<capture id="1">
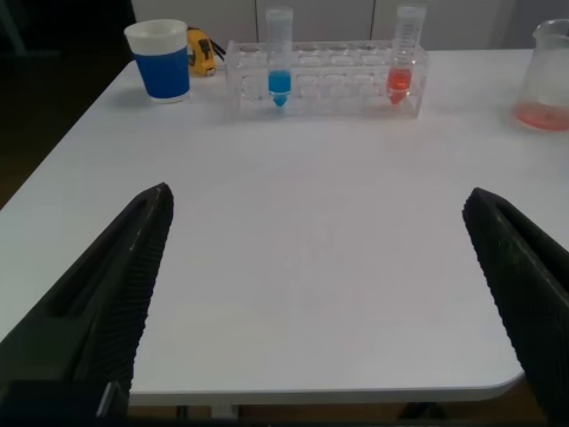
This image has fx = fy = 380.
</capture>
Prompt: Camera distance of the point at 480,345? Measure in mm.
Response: Roughly 244 millimetres.

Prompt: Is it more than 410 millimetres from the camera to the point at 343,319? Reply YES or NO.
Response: NO.

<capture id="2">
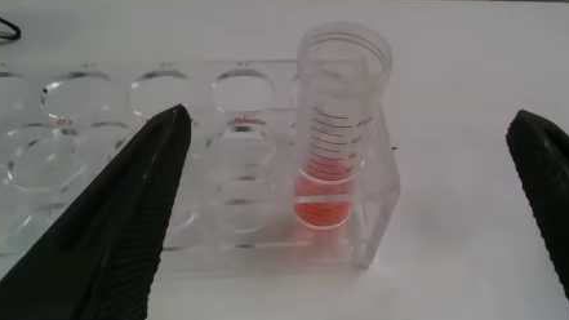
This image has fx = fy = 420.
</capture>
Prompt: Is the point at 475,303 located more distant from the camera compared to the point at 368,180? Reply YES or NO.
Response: YES.

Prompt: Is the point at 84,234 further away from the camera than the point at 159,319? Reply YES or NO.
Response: NO.

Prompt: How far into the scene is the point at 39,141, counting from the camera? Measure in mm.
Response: Roughly 180 millimetres.

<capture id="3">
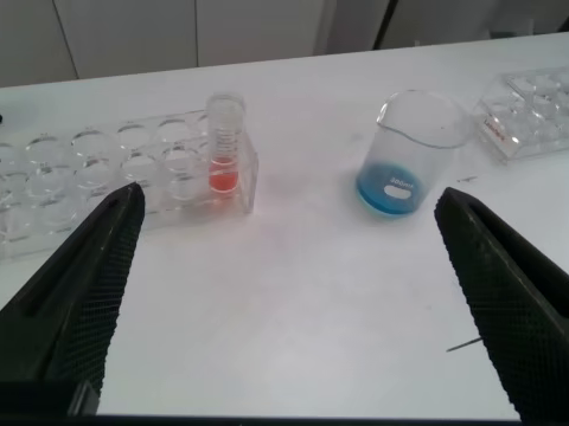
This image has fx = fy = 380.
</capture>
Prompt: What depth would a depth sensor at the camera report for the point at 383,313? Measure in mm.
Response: Roughly 341 millimetres.

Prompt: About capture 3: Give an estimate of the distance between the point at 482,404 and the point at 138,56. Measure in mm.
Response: Roughly 1266 millimetres.

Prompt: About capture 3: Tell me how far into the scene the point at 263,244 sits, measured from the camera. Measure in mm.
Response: Roughly 362 millimetres.

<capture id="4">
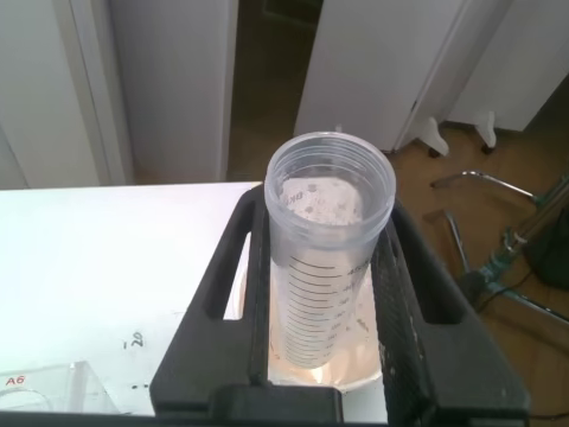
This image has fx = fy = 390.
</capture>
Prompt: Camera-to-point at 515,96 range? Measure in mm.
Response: Roughly 1593 millimetres.

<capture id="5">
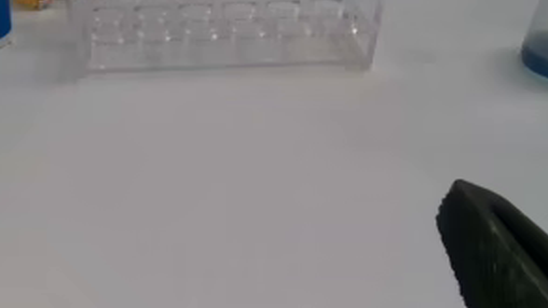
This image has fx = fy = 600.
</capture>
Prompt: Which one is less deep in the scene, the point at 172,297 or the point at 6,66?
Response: The point at 172,297.

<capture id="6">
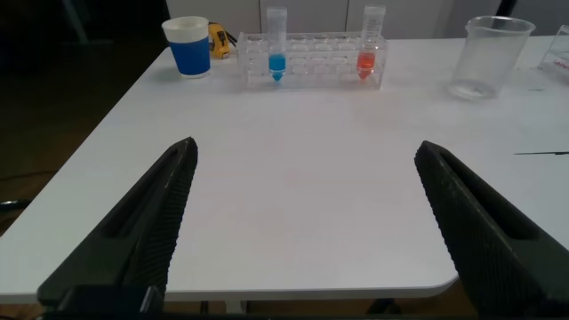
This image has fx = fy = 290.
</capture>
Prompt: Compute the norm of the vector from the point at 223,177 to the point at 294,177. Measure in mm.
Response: Roughly 81 millimetres.

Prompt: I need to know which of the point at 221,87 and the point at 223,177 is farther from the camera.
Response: The point at 221,87.

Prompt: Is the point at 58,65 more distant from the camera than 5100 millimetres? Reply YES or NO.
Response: NO.

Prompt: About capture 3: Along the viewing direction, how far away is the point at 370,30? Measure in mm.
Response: Roughly 1269 millimetres.

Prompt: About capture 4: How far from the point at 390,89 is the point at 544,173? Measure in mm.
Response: Roughly 853 millimetres.

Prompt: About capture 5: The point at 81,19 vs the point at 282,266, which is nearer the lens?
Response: The point at 282,266.

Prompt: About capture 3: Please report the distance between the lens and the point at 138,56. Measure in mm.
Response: Roughly 1194 millimetres.

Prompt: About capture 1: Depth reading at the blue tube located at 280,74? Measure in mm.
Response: Roughly 454 millimetres.

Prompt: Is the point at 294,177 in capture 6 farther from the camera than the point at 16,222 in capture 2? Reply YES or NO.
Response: YES.

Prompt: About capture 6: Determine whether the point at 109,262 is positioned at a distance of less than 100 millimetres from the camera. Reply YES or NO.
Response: YES.

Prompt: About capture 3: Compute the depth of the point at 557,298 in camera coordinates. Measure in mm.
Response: Roughly 85 millimetres.

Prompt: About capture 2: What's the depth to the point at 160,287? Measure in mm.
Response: Roughly 207 millimetres.

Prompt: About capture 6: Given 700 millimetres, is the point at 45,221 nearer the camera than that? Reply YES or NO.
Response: YES.

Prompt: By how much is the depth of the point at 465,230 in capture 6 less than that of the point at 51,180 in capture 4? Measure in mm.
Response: 942 millimetres.

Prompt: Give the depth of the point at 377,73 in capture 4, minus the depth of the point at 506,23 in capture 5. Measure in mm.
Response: 662 millimetres.

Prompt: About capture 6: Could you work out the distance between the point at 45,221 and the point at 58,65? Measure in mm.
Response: Roughly 2963 millimetres.

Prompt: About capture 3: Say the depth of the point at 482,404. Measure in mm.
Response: Roughly 309 millimetres.

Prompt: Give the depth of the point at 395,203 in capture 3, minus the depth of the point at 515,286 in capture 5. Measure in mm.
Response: 294 millimetres.

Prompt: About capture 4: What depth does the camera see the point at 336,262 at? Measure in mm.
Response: Roughly 107 millimetres.

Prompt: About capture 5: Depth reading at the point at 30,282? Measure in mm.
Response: Roughly 289 millimetres.

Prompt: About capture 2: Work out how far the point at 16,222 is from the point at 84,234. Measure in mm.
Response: Roughly 130 millimetres.

